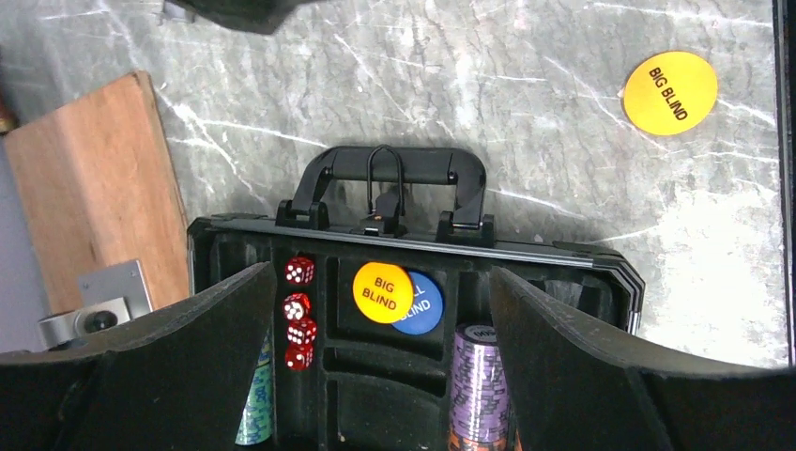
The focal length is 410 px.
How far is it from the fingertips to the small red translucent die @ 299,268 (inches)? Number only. 7.2
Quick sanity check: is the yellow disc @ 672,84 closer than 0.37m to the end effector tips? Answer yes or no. Yes
